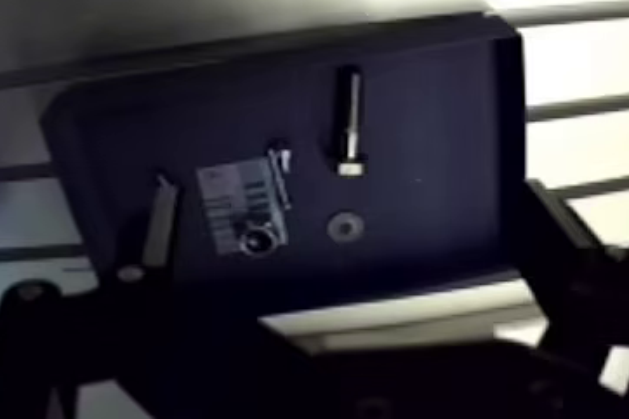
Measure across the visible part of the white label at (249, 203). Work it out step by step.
Actual size ≈ 3.5 cm
Endpoints: (206, 213), (275, 198)
Apparent size = √((275 - 206)² + (213 - 198)²) = 71 px
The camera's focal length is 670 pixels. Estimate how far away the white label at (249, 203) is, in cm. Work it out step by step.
Depth = focal length · actual size / apparent size = 670 · 3.5 / 71 = 33.0 cm
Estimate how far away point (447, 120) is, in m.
0.302
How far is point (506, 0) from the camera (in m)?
0.282
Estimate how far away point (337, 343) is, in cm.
36.9
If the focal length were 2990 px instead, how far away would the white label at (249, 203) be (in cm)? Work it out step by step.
Depth = focal length · actual size / apparent size = 2990 · 3.5 / 71 = 147.4 cm
